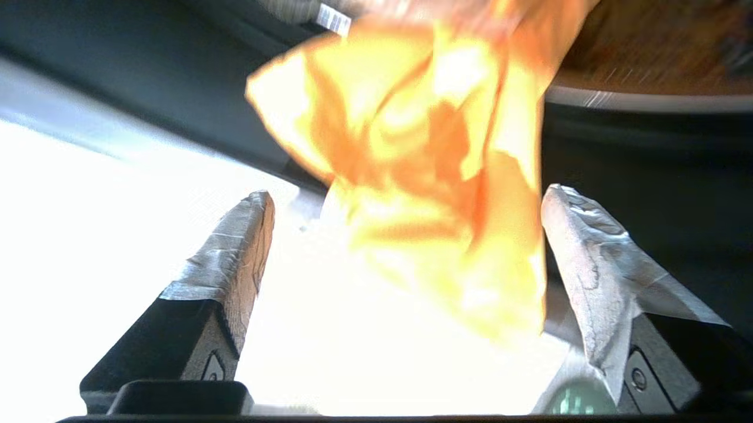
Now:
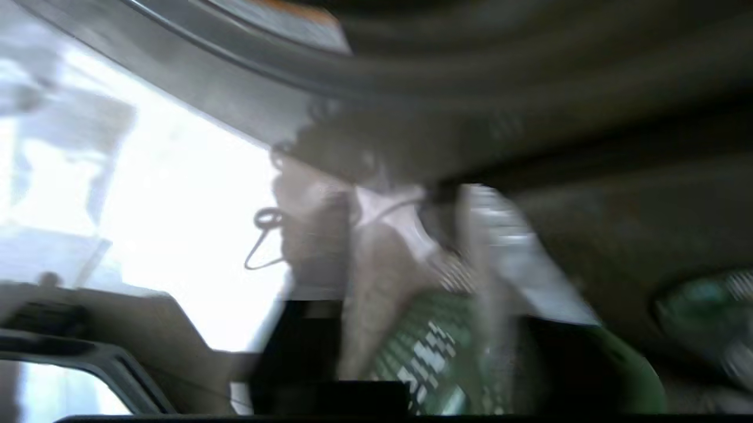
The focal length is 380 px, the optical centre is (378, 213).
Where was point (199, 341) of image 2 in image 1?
out of view
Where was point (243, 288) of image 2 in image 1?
[380, 392]
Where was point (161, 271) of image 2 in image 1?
[300, 380]
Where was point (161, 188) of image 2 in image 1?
[291, 299]
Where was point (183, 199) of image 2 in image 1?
[313, 307]
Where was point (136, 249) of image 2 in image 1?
[275, 361]
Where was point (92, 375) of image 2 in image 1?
out of view
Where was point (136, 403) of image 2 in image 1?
out of view
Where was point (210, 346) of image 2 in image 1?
out of view
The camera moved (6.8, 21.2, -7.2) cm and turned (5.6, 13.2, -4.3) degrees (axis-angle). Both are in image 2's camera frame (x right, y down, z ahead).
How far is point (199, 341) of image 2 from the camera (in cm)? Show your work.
Same point in image 1: out of view, so can't triangulate
Depth ~ 60.1 cm
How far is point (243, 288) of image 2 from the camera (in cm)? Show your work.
Same point in image 1: (380, 392)
Lens distortion: small
Without the rotation = (380, 392) rotated by (-5.6, -13.2, 4.3) degrees = (272, 443)
Parallax in y = 443 - 288 = 155 px
Pixels from centre = 443 - 213 = 230 px
Depth = (focal length * move down - pixels from centre * move ahead) / parallax = (380 * 21.2 - 230 * (-7.2)) / 155 = (8056 - (-1656)) / 155 = 9712 / 155 = 62.7 cm
